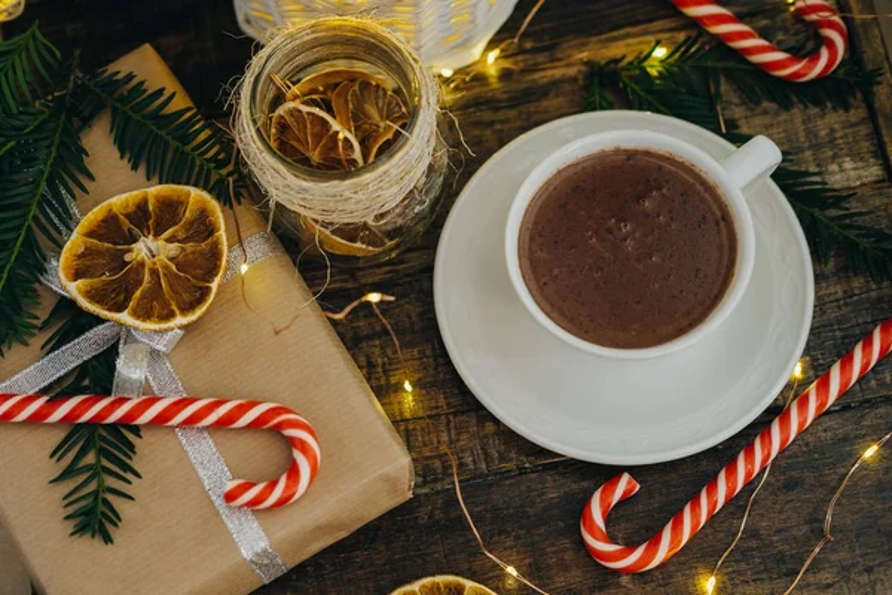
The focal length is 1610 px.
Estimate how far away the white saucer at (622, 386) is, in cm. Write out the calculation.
Edges: (433, 288), (814, 288)
Actual size ≈ 15.6 cm
Size in the image = 814 - 433 = 381 px
Distance = focal length × actual size / size in the image = 1610 × 15.6 / 381 = 65.9 cm
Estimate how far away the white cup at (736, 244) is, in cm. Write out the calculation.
Edges: (505, 244), (754, 244)
Actual size ≈ 9.6 cm
Size in the image = 754 - 505 = 249 px
Distance = focal length × actual size / size in the image = 1610 × 9.6 / 249 = 62.1 cm
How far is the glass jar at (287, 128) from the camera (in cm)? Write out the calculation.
Edges: (341, 16), (341, 256)
Actual size ≈ 9.4 cm
Size in the image = 256 - 16 = 240 px
Distance = focal length × actual size / size in the image = 1610 × 9.4 / 240 = 63.1 cm
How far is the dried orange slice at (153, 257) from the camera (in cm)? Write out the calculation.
Edges: (59, 257), (227, 257)
Actual size ≈ 6.7 cm
Size in the image = 227 - 59 = 168 px
Distance = focal length × actual size / size in the image = 1610 × 6.7 / 168 = 64.2 cm
